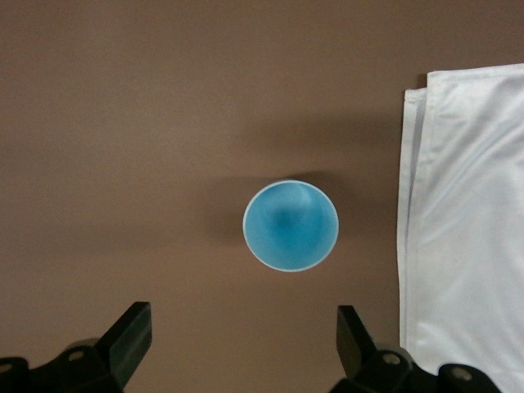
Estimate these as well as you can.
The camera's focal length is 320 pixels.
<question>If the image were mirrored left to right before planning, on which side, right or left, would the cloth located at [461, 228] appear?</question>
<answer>left</answer>
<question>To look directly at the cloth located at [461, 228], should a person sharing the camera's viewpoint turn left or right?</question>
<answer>right</answer>
